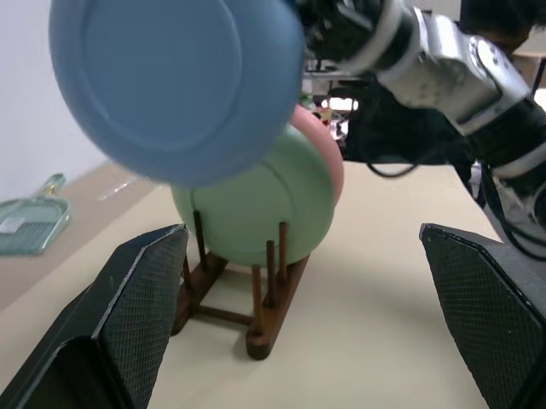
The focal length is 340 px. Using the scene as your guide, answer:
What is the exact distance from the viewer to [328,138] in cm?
38.2

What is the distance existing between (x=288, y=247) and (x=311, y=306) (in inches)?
2.72

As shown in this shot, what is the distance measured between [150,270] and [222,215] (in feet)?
0.957

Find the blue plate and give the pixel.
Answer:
[175,86]

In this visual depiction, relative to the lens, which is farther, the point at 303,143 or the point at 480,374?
the point at 303,143

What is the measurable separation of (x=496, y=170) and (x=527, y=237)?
0.071 m

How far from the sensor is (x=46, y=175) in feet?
2.127

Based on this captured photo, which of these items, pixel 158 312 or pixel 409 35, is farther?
pixel 409 35

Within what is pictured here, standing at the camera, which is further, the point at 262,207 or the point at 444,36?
the point at 262,207

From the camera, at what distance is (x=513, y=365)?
0.064 meters

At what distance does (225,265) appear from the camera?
42.5cm

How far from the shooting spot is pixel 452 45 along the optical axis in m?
0.245

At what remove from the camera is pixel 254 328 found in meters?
0.313

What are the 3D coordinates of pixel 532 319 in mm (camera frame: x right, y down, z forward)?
(47, 20, 60)

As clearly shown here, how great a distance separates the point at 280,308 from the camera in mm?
341

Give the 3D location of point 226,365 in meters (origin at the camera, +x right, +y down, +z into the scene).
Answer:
(-0.042, 0.142, 0.301)

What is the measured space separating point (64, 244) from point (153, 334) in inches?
19.85

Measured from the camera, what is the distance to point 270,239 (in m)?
0.361
